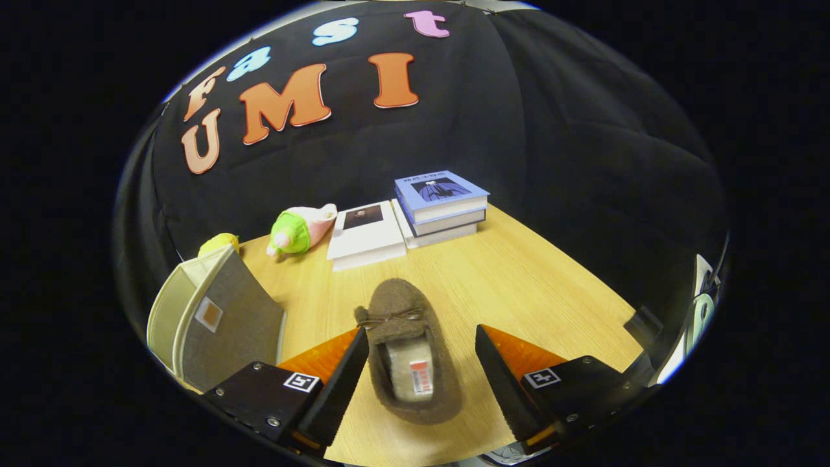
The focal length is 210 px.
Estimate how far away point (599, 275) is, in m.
0.689
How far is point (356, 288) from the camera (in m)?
0.365
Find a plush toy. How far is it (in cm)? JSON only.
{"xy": [303, 222], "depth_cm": 45.3}
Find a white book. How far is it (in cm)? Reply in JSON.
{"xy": [367, 239], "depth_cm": 45.1}
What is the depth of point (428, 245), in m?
0.445
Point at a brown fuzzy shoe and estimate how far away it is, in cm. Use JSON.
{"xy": [410, 362], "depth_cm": 19.0}
